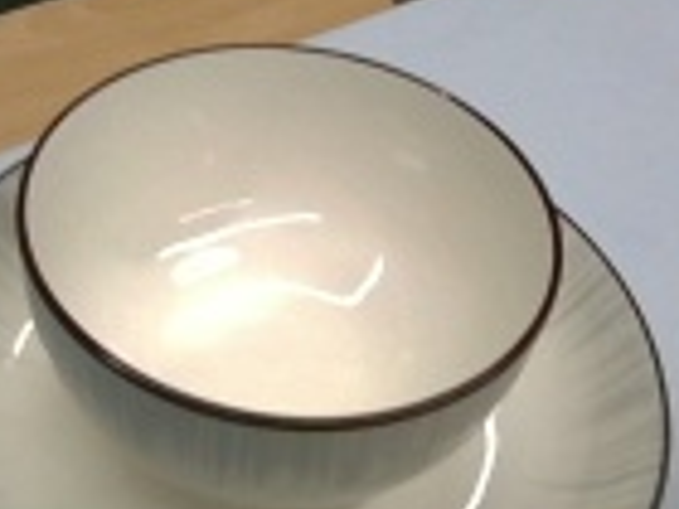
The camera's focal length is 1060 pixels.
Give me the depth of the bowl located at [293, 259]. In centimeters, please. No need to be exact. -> 29 centimeters.
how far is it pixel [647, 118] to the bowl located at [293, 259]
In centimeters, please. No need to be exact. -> I'd say 17 centimeters.
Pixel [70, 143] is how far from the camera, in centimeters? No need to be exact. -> 23 centimeters from the camera.
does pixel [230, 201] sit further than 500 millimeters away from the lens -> no
